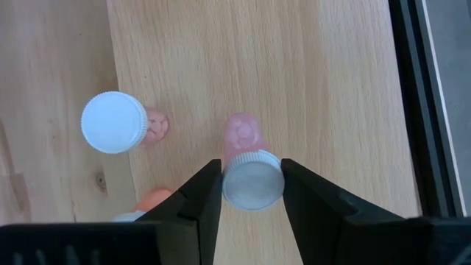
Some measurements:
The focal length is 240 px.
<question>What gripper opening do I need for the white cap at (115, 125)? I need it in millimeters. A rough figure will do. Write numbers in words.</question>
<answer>twenty-seven millimetres</answer>
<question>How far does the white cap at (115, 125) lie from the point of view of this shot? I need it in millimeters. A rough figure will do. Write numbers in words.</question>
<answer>one hundred one millimetres</answer>
